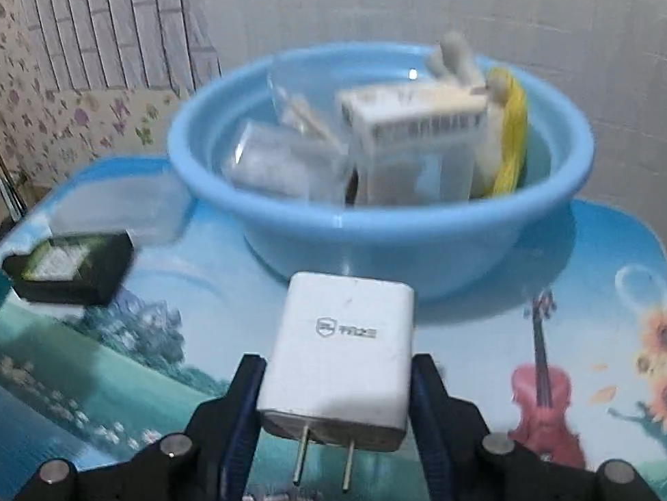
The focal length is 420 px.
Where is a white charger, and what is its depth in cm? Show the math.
Location: (335, 384)
Opposite edges: (265, 373), (409, 391)
Size in the image = √((409 − 265)² + (391 − 373)²) = 145 px
Physical size ≈ 3.7 cm
Depth = focal length × physical size / size in the image = 420 × 3.7 / 145 = 10.7 cm
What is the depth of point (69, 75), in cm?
90.2
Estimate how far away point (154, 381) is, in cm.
20.9
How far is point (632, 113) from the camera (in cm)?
57.0
